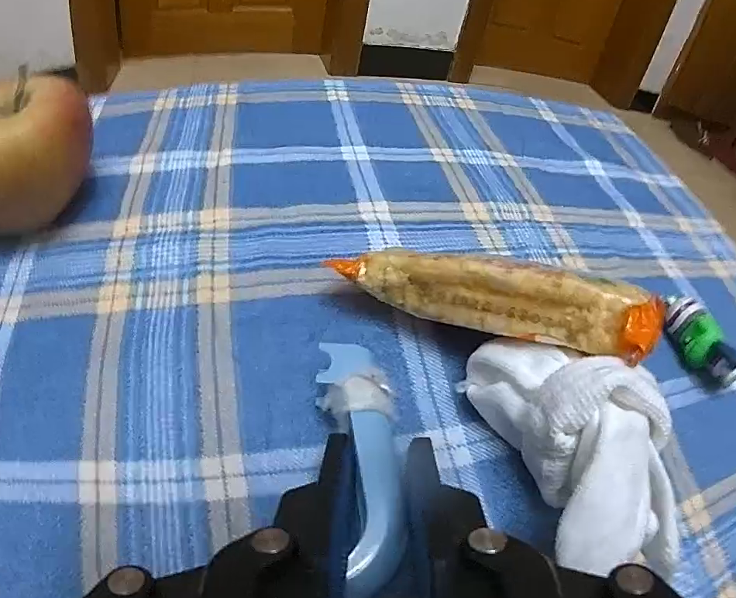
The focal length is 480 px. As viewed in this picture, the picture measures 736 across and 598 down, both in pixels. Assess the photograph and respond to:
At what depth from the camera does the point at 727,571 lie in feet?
0.361

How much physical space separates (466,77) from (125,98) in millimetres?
1702

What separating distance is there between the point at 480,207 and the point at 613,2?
2250mm

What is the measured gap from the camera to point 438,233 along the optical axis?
0.647 feet

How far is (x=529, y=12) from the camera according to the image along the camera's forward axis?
1688mm

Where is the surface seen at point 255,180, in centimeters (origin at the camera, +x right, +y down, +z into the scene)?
(-5.1, -5.3, 20.6)

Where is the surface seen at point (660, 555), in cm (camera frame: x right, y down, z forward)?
(7.5, 6.5, 9.3)

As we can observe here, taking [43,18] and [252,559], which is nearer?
[252,559]

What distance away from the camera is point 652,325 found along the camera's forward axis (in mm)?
114

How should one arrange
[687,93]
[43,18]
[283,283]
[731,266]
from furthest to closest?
[687,93], [43,18], [731,266], [283,283]

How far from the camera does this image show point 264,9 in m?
1.492

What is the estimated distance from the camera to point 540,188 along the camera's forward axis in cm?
23.6

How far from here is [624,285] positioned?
0.125m

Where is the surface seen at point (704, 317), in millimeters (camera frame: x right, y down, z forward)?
(141, 6, 165)

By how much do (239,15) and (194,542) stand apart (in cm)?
182.8

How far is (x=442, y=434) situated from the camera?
5.39 inches

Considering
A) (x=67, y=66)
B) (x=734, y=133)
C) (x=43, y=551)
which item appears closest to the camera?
(x=43, y=551)

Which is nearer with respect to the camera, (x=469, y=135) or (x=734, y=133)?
(x=469, y=135)

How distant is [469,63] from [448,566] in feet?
6.170

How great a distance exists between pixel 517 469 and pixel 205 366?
3.96 inches

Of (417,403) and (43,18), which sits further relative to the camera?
(43,18)

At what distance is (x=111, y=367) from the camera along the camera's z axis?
13.5 centimetres

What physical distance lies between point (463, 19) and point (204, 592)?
5.959 feet
